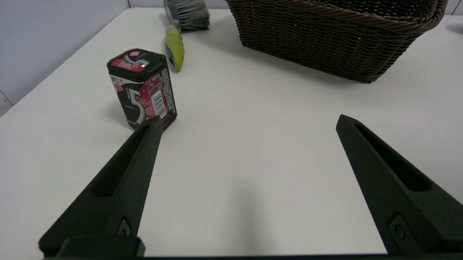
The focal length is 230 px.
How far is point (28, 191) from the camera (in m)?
0.203
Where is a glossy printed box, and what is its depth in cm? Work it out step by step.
Position in the image: (143, 89)
Opposite edges: (117, 96), (171, 85)
Size in the image = √((171 − 117)² + (96 − 85)²) = 55 px
True size ≈ 5.2 cm
Distance = focal length × true size ÷ size in the image = 230 × 5.2 ÷ 55 = 21.7 cm
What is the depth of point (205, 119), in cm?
27.9
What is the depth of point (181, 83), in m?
0.336
